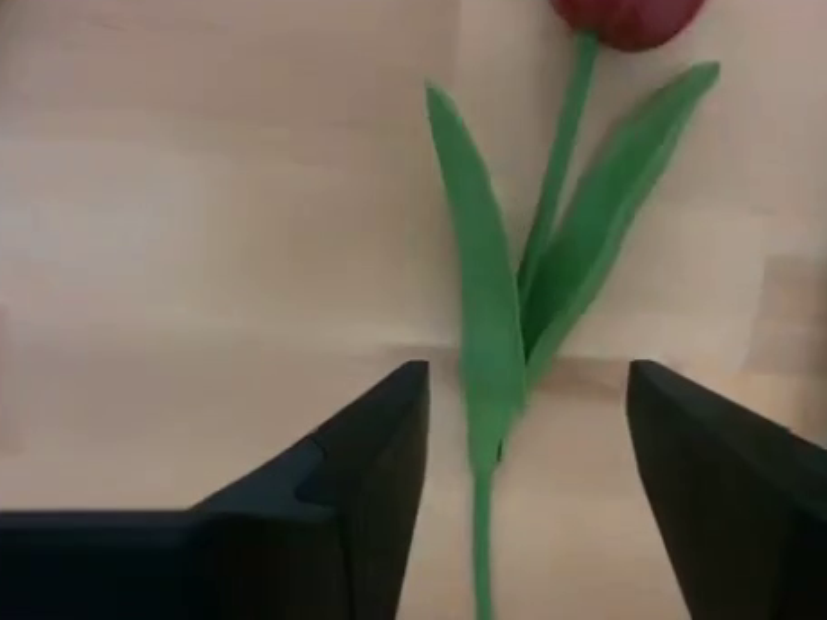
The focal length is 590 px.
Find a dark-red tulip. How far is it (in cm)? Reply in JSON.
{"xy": [631, 8], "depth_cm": 13.2}
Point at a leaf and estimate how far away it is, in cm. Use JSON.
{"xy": [624, 171], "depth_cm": 14.7}
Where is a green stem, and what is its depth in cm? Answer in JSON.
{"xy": [585, 38], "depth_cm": 14.0}
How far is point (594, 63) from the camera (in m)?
0.142
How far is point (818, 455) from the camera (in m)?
0.070
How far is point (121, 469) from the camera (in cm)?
16.4
